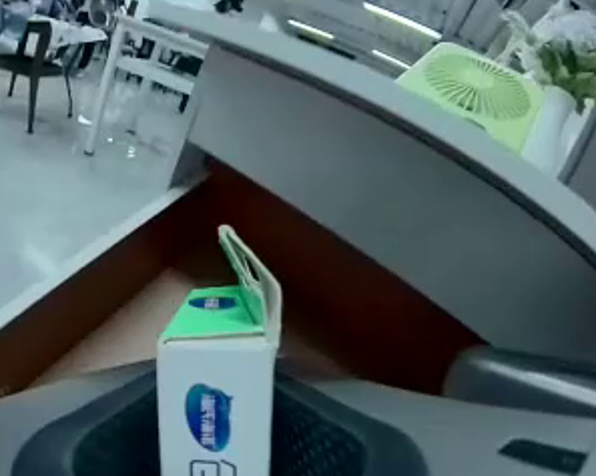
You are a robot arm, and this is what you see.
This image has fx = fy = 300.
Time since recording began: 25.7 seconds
Query: in the picture how much farther away the open wooden drawer at pixel (147,294) is than the surface at (267,107)
Write numbers in words.
Result: Nine centimetres
Query: Depth-wise, the surface at (203,266) or the surface at (442,125): which comes first?
Result: The surface at (442,125)
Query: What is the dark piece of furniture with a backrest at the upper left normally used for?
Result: Sitting on
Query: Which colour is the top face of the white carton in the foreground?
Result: Green
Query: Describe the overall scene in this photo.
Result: A white carton with a blue logo is in the foreground, in front of an open compartment with a reddish-brown interior. Behind it is a grey curved surface with a light green item and some flowers near it. The background is a bright indoor room with a shiny floor, a white table and ceiling lights.
Query: What distance separates the open wooden drawer at pixel (147,294) from the surface at (366,205)? Write numbers in words.
Result: Twenty-three centimetres
Query: Depth order question: does the surface at (101,181) come after the surface at (366,205) going away from the camera? Yes or no?
Result: Yes
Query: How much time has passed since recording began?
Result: 25.7 seconds
